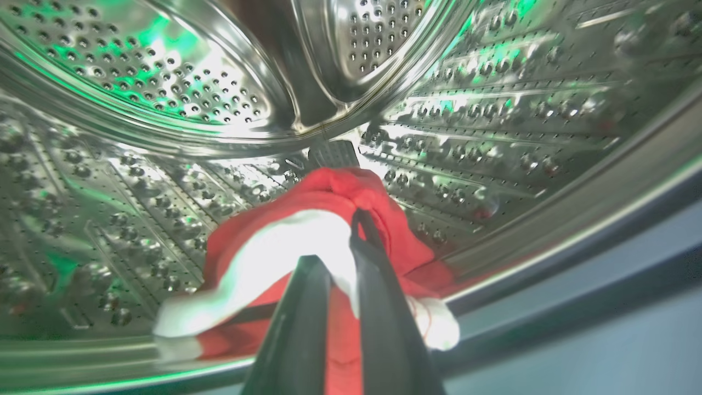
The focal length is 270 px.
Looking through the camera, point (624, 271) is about 10.5cm away.
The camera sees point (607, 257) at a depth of 10.8cm.
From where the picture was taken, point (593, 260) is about 11.0cm away.
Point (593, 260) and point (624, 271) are 1.2cm apart.
